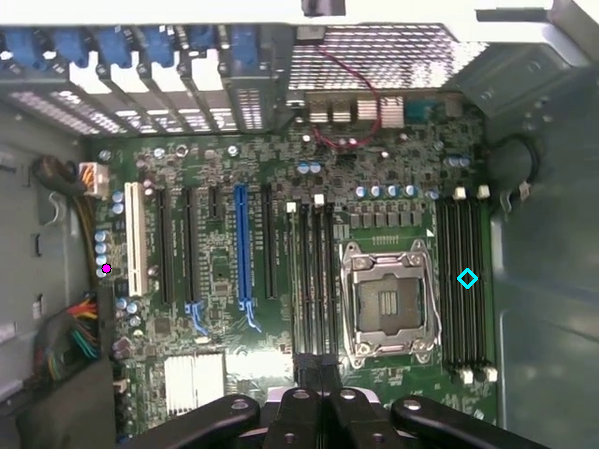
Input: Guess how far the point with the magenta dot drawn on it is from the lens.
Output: About 28.6 centimetres
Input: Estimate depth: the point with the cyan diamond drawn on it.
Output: About 31.0 centimetres
